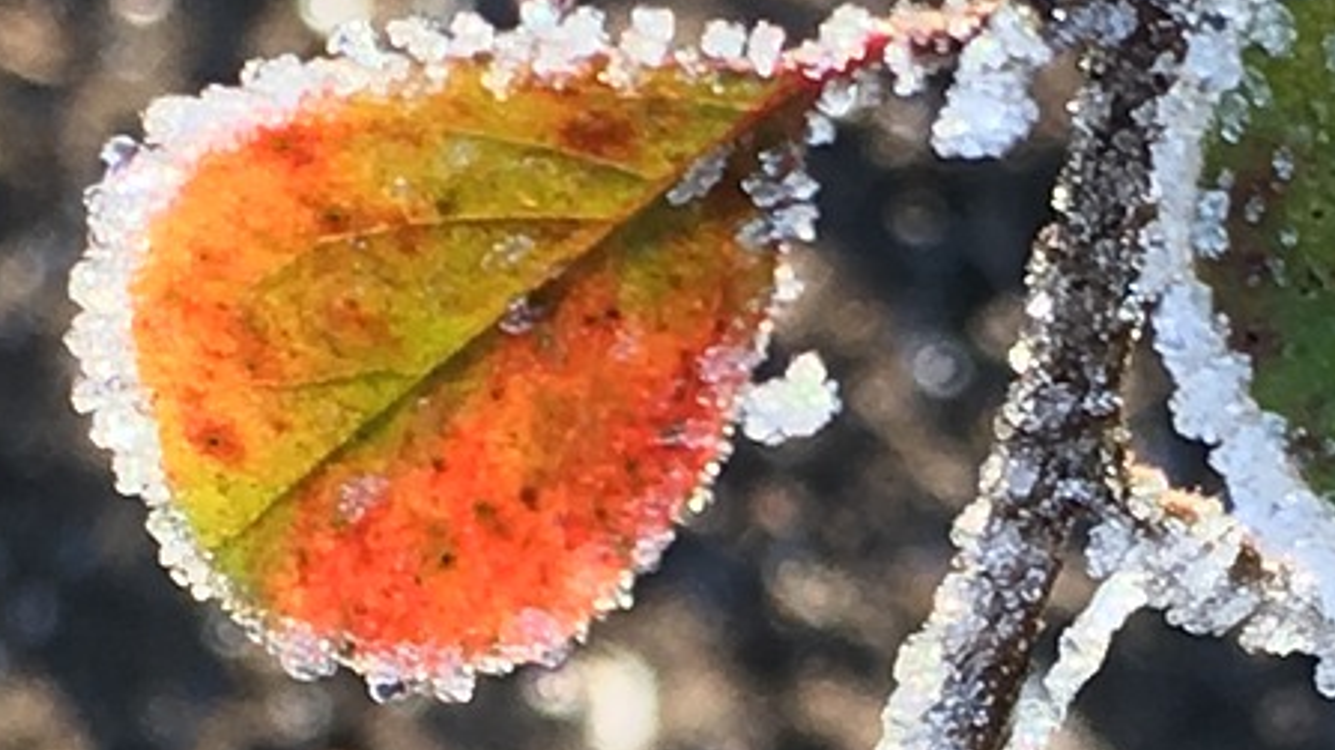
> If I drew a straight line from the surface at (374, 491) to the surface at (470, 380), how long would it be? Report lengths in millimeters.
3 millimeters
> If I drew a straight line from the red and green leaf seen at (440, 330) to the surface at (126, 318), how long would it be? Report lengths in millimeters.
6 millimeters
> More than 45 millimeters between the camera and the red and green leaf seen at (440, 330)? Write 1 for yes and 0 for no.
1
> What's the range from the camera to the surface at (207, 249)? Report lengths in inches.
4.0 inches
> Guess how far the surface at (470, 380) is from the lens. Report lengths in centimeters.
10.4 centimeters
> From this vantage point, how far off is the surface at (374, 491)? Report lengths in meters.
0.104 meters
